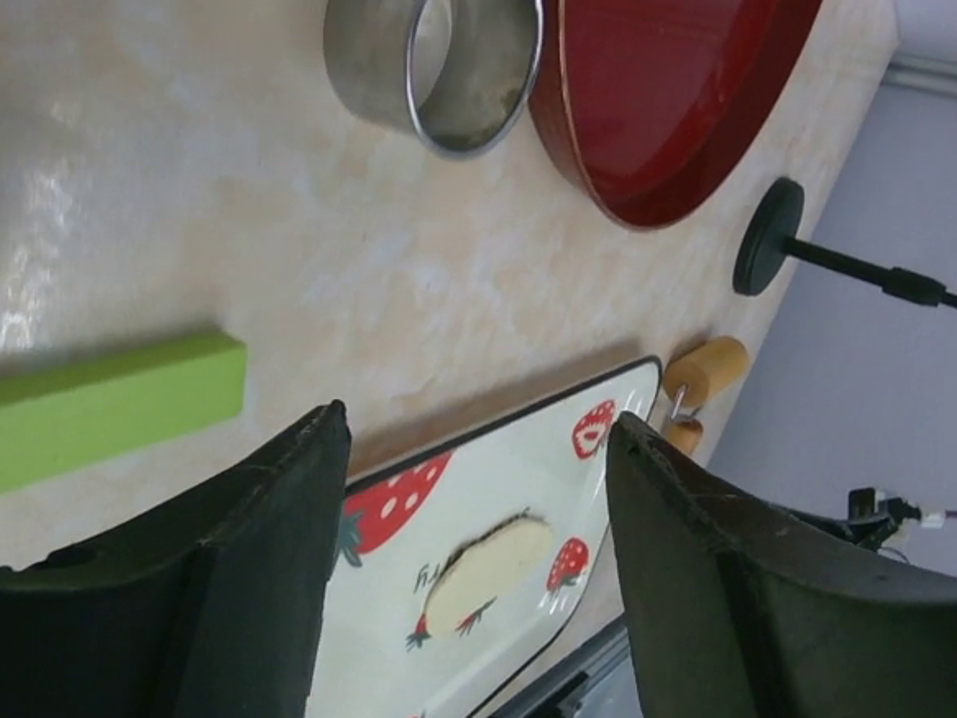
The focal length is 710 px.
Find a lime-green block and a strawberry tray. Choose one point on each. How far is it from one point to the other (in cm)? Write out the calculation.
Lime-green block: at (30, 426), depth: about 16.7 cm
Strawberry tray: at (407, 677), depth: about 42.2 cm
Offset across the image: about 19.4 cm
Depth offset = 42.2 - 16.7 = 25.5 cm
Straight-line distance = sqrt(offset across the image^2 + depth offset^2) = sqrt(19.4^2 + 25.5^2) = 32.0 cm
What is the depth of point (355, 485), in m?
0.293
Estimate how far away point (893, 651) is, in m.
0.046
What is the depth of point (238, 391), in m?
0.214
